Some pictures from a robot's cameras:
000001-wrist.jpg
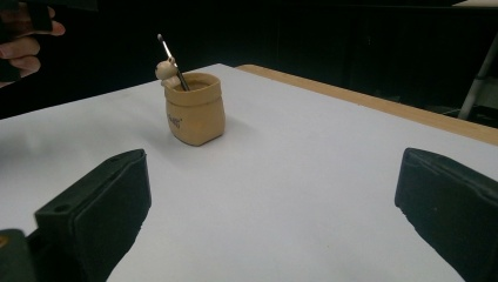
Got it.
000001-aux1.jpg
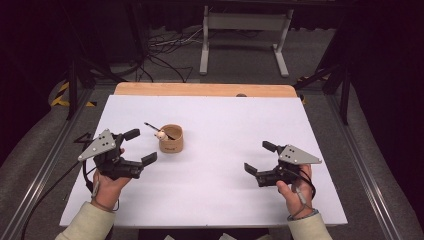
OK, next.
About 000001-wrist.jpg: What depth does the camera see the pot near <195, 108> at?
about 316 millimetres
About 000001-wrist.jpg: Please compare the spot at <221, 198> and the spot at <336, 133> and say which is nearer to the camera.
the spot at <221, 198>
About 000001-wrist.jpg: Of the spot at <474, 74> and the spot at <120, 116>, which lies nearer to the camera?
the spot at <120, 116>
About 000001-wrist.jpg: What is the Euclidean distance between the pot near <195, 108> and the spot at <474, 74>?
about 1615 millimetres
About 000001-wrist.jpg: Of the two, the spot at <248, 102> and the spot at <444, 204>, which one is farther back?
the spot at <248, 102>
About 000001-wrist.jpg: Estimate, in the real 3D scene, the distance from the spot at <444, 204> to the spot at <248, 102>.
about 406 millimetres
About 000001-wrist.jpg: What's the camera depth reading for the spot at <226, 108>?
about 441 millimetres
